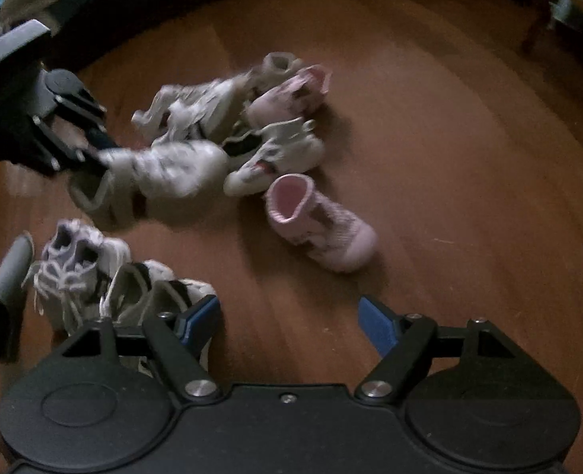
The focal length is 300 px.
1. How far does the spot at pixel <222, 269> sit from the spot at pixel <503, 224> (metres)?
0.369
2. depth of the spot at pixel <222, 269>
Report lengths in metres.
0.360
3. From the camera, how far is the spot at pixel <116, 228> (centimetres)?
23.0
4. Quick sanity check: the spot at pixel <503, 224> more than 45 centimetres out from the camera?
no
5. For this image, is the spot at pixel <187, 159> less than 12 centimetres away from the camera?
no
